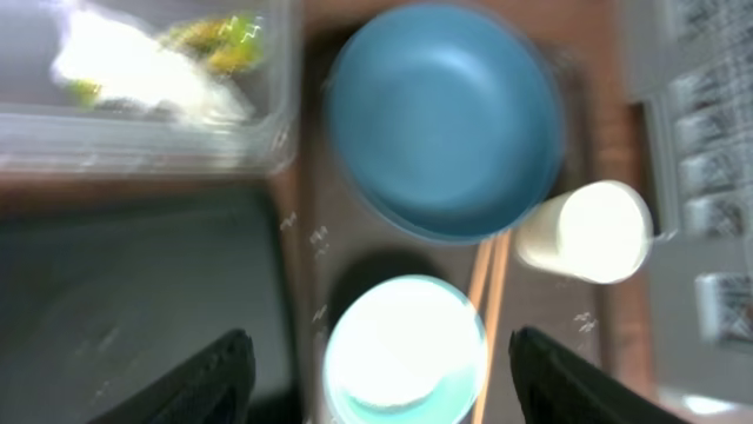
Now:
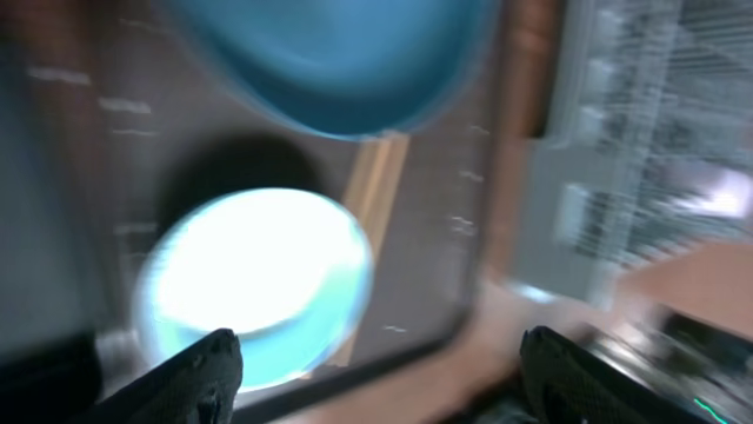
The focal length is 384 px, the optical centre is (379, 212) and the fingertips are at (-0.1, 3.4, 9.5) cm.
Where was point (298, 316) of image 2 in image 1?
[431, 396]
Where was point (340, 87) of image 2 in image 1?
[457, 209]
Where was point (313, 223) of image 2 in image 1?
[441, 312]
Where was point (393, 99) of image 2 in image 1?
[497, 211]
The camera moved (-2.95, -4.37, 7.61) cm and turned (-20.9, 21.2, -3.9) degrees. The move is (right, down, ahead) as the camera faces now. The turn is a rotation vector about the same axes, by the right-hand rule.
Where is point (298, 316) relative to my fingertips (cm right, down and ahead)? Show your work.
Match in image 1: (431, 396)
Lens distortion: small
Without the rotation = (431, 396) rotated by (20.9, -21.2, 3.9) degrees = (280, 243)
Disparity in y = 243 - 316 = -73 px
Pixels from centre = 243 - 212 = 31 px
Depth = (focal length * move down - pixels from centre * move ahead) / disparity = (384 * (-4.37) - 31 * 7.61) / (-73) = (-1678.08 - 235.91) / (-73) = -1913.99 / (-73) = 26.2 cm
Right of the camera = (x - centre x) * depth / focal length = (298 - 379) * 26.2 / 384 = -5.5 cm
Down from the camera = (y - centre y) * depth / focal length = (316 - 212) * 26.2 / 384 = 7.1 cm
From the fingertips = (right, down, depth) - fingertips = (-5.5, 7.1, 26.2) - (-0.1, 3.4, 9.5) = (-5.4, 3.7, 16.7) cm
Is that point where the fingertips would close? no
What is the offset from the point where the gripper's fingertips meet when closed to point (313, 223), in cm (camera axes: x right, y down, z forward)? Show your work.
Match in image 1: (441, 312)
Lens distortion: small
Without the rotation = (441, 312) rotated by (20.9, -21.2, 3.9) degrees = (294, 167)
Disparity in y = 167 - 223 = -56 px
Pixels from centre = 167 - 212 = -45 px
Depth = (focal length * move down - pixels from centre * move ahead) / disparity = (384 * (-4.37) - (-45) * 7.61) / (-56) = (-1678.08 - (-342.45)) / (-56) = -1335.63 / (-56) = 23.9 cm
Right of the camera = (x - centre x) * depth / focal length = (313 - 379) * 23.9 / 384 = -4.1 cm
Down from the camera = (y - centre y) * depth / focal length = (223 - 212) * 23.9 / 384 = 0.7 cm
From the fingertips = (right, down, depth) - fingertips = (-4.1, 0.7, 23.9) - (-0.1, 3.4, 9.5) = (-4.0, -2.7, 14.4) cm
Is that point where the fingertips would close? no
